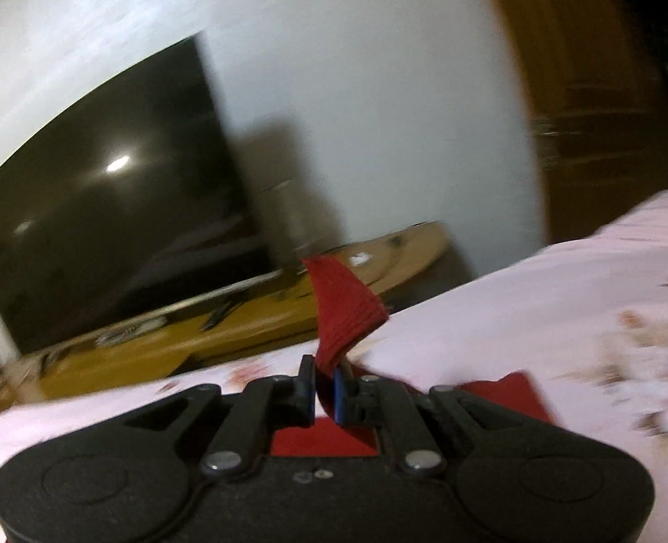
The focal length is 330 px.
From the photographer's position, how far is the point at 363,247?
99.9 centimetres

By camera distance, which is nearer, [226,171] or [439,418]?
[439,418]

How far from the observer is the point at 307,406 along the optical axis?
0.096 meters

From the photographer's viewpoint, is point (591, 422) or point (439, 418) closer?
point (439, 418)

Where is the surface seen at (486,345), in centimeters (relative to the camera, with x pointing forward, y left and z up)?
(32.3, -16.0, -7.6)

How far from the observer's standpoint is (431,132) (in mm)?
992

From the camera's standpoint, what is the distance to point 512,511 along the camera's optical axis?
3.8 centimetres

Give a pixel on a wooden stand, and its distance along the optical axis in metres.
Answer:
(224, 333), 0.744 metres

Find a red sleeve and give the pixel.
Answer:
[344,313]

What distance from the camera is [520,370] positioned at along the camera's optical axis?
27.2cm

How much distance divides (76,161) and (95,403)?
0.666 meters

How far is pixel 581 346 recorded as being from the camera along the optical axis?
0.262m

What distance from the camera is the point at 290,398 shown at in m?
0.097

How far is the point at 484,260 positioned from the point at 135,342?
118.3 centimetres

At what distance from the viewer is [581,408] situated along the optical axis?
0.203 m

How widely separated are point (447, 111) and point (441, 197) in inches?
11.53

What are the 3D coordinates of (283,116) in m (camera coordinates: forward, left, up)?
(0.953, 0.153, 0.477)

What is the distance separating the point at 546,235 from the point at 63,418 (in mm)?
1404
